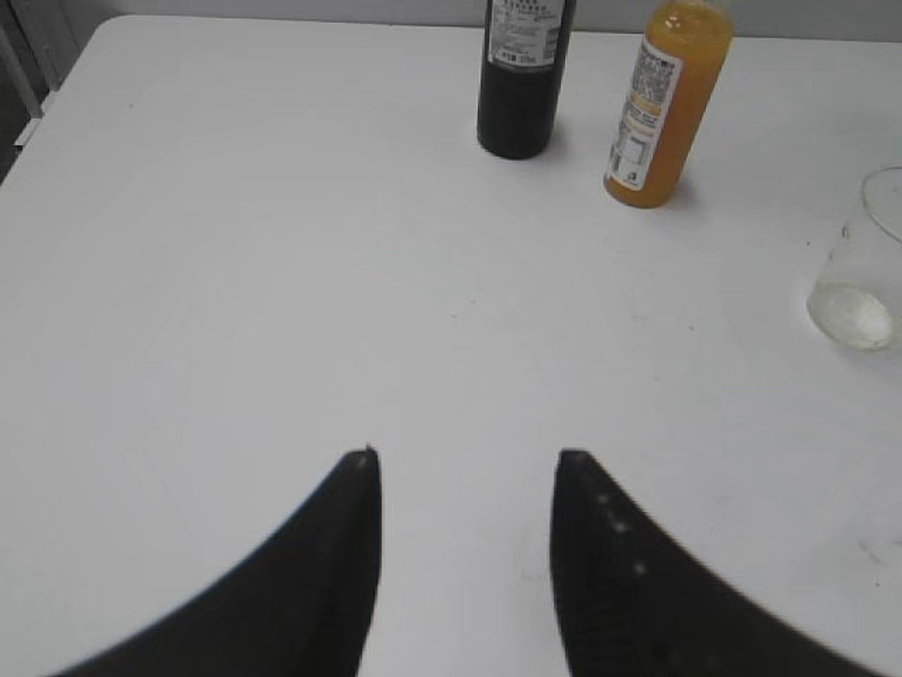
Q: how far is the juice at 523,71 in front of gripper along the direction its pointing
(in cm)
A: Estimated 41.5 cm.
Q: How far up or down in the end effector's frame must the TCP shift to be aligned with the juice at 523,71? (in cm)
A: Go 6.5 cm up.
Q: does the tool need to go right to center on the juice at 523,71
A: Yes.
